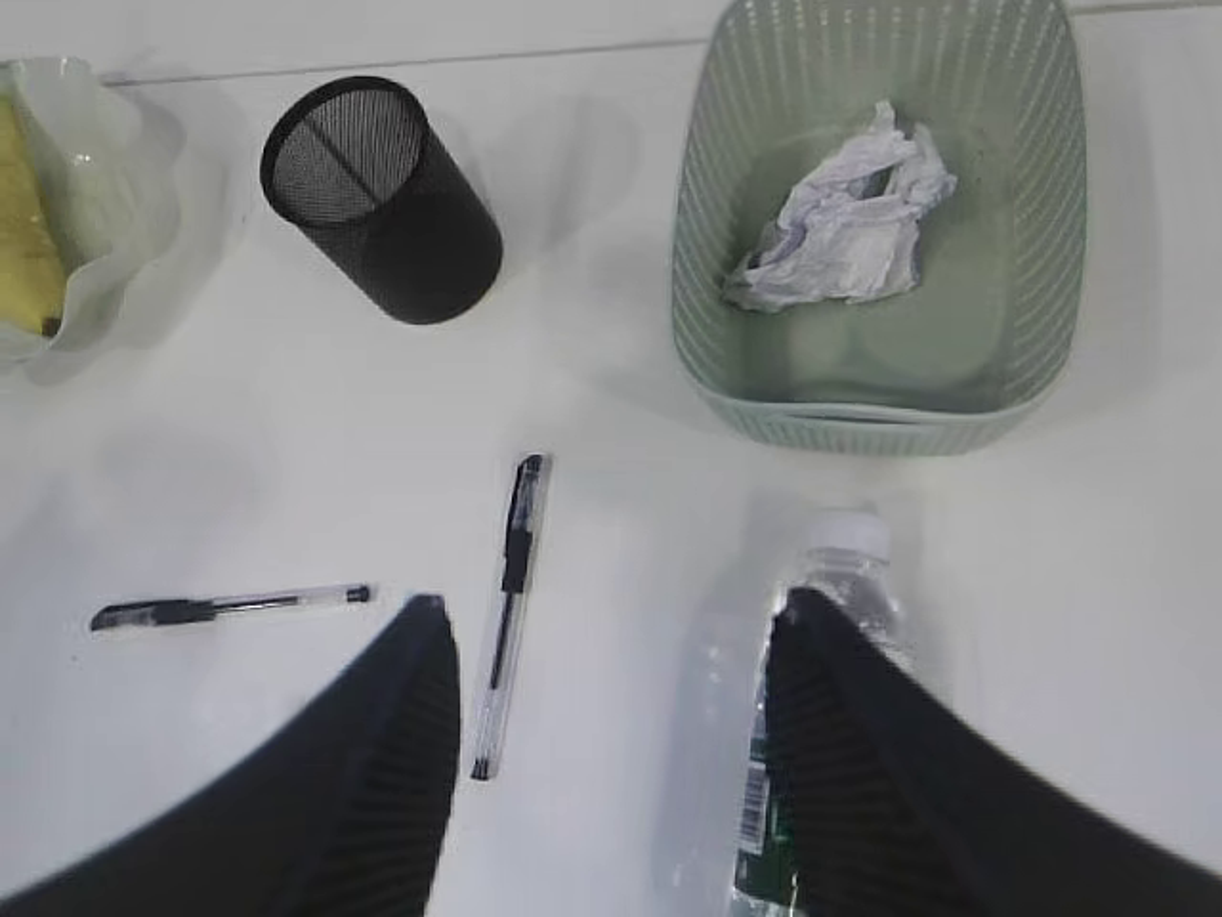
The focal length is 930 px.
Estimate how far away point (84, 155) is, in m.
0.609
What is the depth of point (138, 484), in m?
0.519
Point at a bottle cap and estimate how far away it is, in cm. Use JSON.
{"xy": [850, 530], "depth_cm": 37.7}
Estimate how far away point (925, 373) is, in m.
0.432
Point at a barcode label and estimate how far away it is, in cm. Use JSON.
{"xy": [753, 820], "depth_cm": 34.5}
